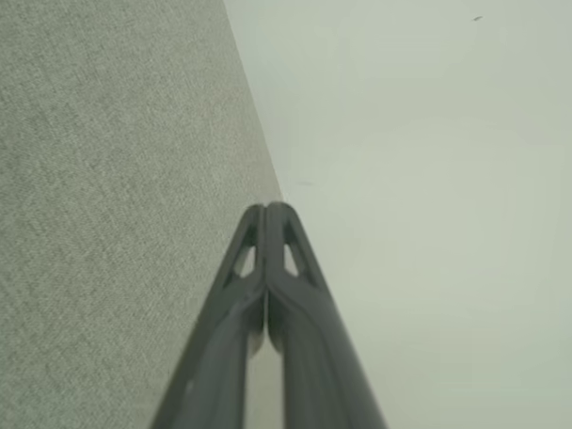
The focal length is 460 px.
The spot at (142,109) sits 26 cm from the camera.
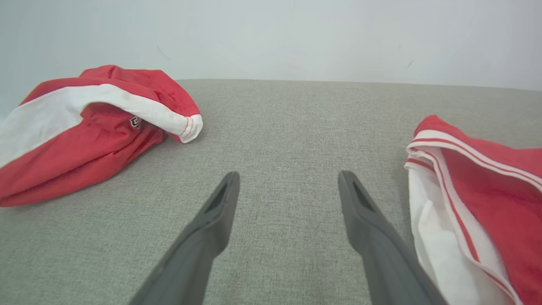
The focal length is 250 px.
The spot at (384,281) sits 6 cm from the camera.
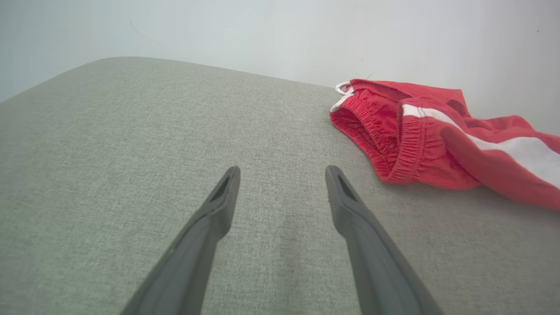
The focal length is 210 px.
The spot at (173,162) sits 19 cm from the camera.
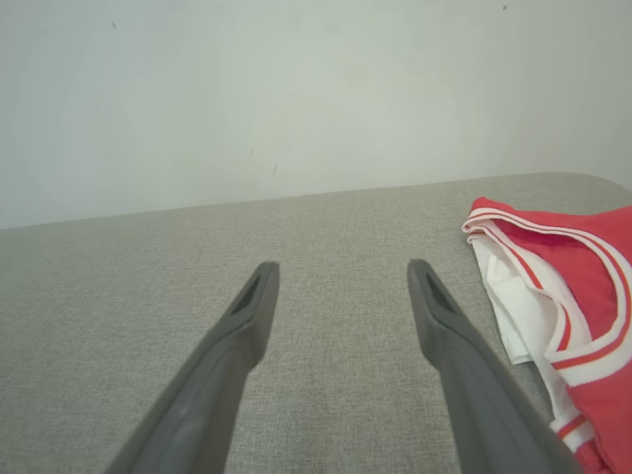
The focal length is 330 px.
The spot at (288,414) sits 17 cm from the camera.
